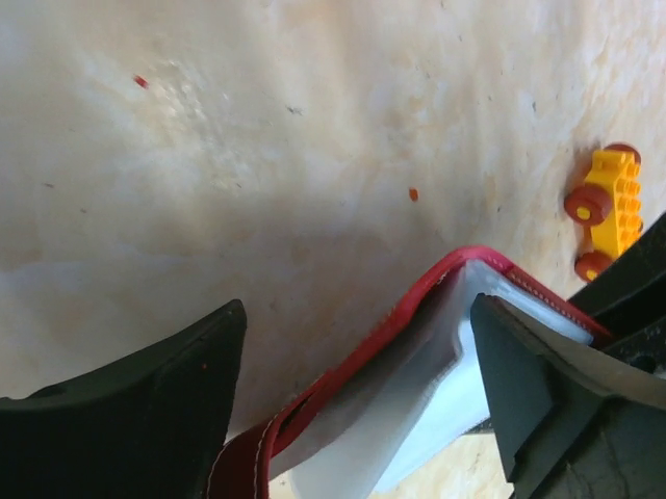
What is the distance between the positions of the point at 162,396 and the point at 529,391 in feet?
0.255

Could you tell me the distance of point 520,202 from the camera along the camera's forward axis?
258mm

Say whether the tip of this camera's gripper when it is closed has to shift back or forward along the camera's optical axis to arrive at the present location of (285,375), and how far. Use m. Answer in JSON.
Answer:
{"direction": "forward", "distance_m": 0.028}

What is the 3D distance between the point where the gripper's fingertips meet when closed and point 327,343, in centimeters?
4.5

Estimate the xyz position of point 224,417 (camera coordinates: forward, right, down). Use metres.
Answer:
(0.125, -0.030, 0.046)

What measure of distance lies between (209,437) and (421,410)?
0.221 ft

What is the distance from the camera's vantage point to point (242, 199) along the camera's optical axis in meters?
0.147

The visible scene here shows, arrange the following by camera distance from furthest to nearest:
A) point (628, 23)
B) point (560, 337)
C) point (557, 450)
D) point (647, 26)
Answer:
point (647, 26) → point (628, 23) → point (560, 337) → point (557, 450)

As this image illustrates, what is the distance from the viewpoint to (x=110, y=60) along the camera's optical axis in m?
0.115

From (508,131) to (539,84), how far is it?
1.46 inches

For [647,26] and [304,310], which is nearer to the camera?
[304,310]

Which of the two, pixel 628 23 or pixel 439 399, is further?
pixel 628 23

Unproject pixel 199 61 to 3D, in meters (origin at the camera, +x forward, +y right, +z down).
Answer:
(0.128, -0.037, -0.053)

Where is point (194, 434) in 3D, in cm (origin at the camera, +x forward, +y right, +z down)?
(10.2, -3.1, 4.1)

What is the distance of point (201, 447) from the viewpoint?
10.7cm

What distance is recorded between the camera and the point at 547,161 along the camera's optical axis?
267 mm

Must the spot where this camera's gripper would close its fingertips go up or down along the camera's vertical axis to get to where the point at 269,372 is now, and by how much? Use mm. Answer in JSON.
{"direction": "down", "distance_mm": 27}

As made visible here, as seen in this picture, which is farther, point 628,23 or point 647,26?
point 647,26

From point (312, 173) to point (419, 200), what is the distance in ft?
0.200

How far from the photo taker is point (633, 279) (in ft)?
0.548

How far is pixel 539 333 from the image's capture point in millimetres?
117

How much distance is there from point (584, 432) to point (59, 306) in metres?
0.126

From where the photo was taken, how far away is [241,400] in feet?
0.547

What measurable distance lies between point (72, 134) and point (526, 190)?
22.9 centimetres

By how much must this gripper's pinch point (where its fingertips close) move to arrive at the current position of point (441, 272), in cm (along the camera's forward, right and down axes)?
(0.5, 2.7, -1.1)

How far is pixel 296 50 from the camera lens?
146 mm

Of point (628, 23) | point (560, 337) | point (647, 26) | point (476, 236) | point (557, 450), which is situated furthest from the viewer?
point (647, 26)
